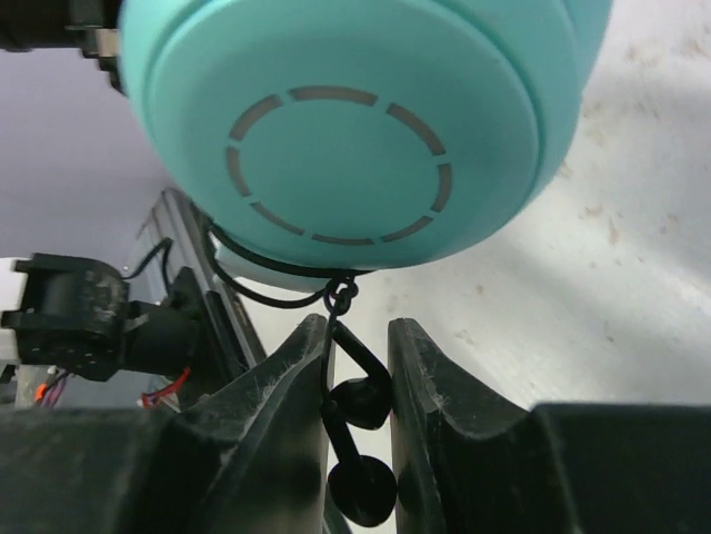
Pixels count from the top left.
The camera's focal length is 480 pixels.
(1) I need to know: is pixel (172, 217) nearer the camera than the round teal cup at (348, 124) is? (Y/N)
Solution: N
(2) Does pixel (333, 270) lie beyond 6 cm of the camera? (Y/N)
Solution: Y
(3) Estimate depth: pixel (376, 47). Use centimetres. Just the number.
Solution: 7.3
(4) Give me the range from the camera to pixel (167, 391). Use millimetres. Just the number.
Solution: 449
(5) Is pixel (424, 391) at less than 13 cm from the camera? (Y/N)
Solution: Y
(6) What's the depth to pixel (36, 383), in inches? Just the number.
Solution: 35.0
